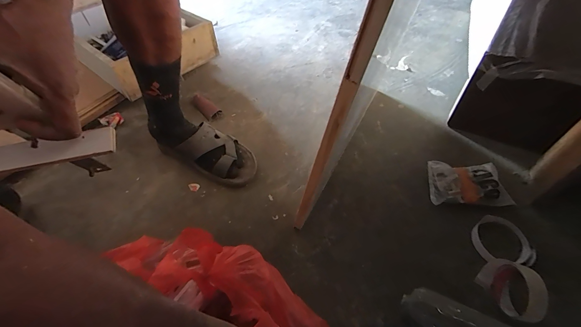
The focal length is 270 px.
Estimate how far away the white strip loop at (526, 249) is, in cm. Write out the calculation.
Edge pixels: (475, 248), (534, 248)
Actual size: about 11.4 cm
Size in the image = 534 - 475 = 59 px
Depth = focal length * actual size / size in the image = 270 * 11.4 / 59 = 52.2 cm
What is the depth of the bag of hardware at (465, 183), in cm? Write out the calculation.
Edge pixels: (431, 201), (515, 203)
Actual size: about 18.4 cm
Size in the image = sqrt((515 - 431)^2 + (203 - 201)^2) = 84 px
Depth = focal length * actual size / size in the image = 270 * 18.4 / 84 = 59.1 cm
